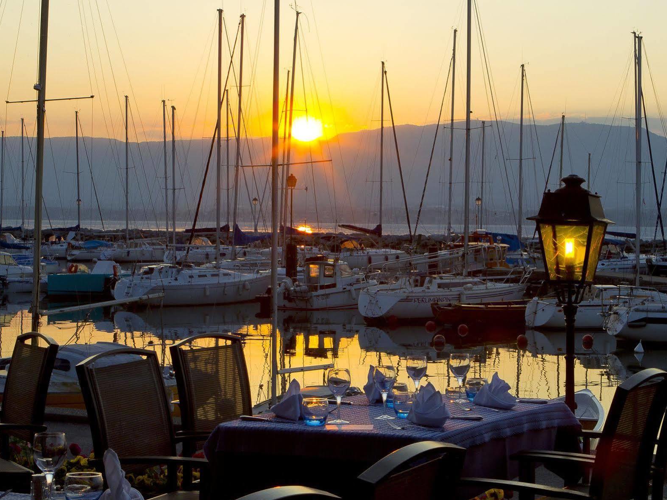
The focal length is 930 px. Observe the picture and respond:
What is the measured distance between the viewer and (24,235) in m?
69.9

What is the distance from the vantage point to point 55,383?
13380mm

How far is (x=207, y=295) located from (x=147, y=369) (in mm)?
31623

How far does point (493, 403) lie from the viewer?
5.05 meters

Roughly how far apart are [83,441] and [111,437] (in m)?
4.01

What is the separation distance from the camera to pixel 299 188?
140 feet

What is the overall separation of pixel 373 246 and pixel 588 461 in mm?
58833

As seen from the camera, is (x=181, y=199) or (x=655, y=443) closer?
(x=655, y=443)

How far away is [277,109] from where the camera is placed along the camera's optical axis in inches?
535

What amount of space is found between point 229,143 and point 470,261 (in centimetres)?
1118

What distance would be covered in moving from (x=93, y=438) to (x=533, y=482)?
233cm

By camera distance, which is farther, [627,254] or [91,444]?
[627,254]

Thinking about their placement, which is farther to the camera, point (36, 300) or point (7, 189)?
point (7, 189)

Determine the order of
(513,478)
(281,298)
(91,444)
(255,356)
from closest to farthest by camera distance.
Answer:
(513,478) → (91,444) → (255,356) → (281,298)

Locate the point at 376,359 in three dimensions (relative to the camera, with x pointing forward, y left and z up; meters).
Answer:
(23.65, -1.10, -2.79)

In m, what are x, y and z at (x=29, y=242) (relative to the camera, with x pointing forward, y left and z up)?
(63.88, 20.66, 0.52)

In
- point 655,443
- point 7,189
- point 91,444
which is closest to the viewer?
point 655,443

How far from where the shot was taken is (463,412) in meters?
4.96

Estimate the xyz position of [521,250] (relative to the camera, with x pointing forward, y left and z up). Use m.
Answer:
(47.78, -9.68, 0.00)

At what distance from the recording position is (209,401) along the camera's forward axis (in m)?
5.59

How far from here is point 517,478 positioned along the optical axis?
17.4 ft

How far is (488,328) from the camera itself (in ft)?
97.0

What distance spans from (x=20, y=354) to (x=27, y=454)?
1.28m
